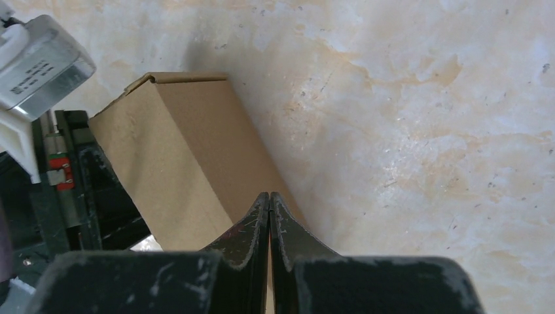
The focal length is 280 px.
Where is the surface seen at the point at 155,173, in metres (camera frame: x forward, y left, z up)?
(0.157, 0.068, -0.008)

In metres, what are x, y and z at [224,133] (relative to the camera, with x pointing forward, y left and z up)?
(0.183, 0.035, 0.017)

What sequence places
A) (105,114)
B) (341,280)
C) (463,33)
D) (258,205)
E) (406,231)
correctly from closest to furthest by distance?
(341,280) < (258,205) < (105,114) < (463,33) < (406,231)

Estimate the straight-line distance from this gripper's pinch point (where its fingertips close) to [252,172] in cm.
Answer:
4.9

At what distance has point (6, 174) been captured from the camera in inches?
5.83

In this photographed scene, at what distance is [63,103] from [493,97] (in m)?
0.364

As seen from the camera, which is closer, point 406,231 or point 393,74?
point 393,74

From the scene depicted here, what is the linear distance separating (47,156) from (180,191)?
0.233 ft

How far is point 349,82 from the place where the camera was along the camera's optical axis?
209 millimetres

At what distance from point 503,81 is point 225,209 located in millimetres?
199

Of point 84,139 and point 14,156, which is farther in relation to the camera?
point 84,139

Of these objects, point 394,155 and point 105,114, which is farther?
point 394,155

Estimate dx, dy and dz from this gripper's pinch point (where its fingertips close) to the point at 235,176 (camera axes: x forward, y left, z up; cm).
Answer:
(2.4, 2.2, 1.0)

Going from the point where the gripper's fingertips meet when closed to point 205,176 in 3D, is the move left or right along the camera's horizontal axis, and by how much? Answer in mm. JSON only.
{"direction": "left", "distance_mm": 34}

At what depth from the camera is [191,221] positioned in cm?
15.8

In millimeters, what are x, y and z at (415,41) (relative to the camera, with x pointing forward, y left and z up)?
(193, -95, 81)

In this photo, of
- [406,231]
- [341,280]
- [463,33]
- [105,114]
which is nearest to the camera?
[341,280]

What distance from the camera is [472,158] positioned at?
20.4 cm

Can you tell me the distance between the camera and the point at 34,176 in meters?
0.140

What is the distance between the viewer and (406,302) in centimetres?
3.0

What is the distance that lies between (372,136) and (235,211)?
0.121m

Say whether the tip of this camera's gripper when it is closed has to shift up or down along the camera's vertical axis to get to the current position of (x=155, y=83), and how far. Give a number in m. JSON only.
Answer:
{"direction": "up", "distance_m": 0.059}

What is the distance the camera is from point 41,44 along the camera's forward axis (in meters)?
0.123

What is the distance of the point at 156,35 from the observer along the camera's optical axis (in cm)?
23.2

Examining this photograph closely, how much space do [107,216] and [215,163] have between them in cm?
10.1

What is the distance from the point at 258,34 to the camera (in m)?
0.215

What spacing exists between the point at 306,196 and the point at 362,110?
0.083 meters
